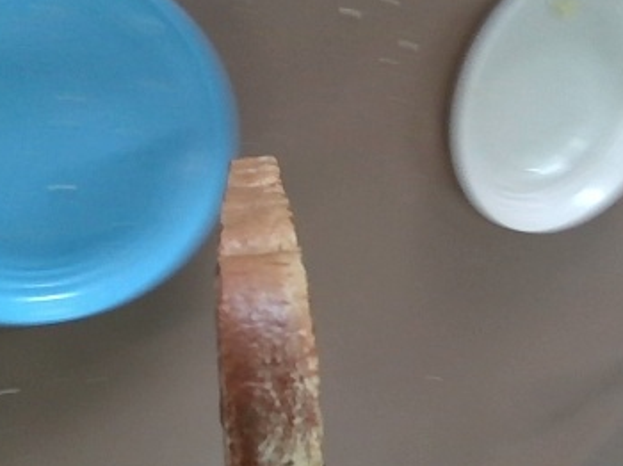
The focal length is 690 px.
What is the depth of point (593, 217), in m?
0.58
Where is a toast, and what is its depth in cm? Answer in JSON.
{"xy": [267, 360], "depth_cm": 13.1}
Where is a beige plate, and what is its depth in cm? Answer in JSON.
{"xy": [568, 89], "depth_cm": 49.0}
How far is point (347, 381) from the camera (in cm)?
53.7
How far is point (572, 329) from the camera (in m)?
0.63
